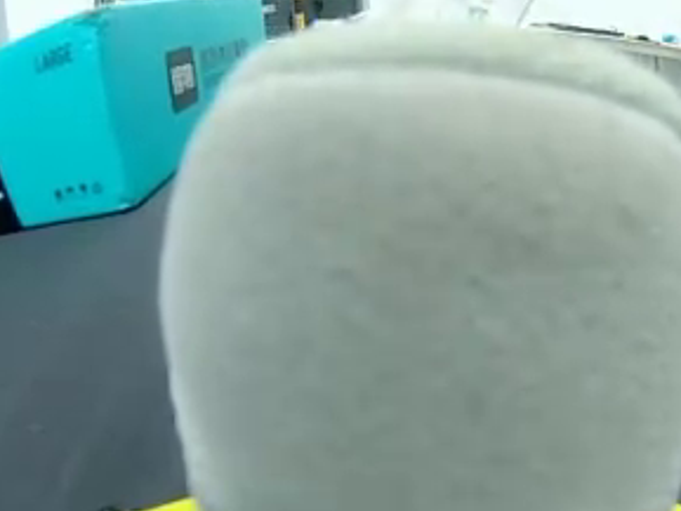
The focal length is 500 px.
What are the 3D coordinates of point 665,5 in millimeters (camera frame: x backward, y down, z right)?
(-2394, -1707, 1965)

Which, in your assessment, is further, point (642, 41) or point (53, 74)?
point (642, 41)

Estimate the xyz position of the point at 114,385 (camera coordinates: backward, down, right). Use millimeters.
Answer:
(-187, 50, -96)

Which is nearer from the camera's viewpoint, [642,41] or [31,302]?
[31,302]

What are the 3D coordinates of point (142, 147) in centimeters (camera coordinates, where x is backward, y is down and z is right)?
(-37.0, -8.9, -16.0)

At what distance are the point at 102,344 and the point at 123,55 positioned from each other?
0.23 meters

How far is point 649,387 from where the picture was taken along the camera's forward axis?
42mm

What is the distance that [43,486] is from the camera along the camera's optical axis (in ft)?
0.47

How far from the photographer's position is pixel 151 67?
37.2 cm

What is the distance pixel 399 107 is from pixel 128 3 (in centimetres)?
37.8

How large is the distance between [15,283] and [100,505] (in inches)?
8.71

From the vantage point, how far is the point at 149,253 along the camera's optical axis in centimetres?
29.0

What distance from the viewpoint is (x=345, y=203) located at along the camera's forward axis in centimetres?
4.4

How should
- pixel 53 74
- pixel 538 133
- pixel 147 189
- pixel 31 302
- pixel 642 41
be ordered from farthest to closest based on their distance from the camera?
pixel 642 41 → pixel 147 189 → pixel 53 74 → pixel 31 302 → pixel 538 133

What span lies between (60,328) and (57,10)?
12.535 feet

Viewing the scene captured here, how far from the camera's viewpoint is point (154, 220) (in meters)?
0.34

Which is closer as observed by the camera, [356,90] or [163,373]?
[356,90]

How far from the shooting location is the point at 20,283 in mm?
288

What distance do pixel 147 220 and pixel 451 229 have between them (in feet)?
1.09

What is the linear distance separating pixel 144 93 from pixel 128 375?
0.26m

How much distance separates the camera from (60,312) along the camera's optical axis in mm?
246

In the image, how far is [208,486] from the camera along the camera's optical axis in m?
0.06

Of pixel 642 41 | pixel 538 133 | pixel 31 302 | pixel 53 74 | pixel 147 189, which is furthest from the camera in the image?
pixel 642 41
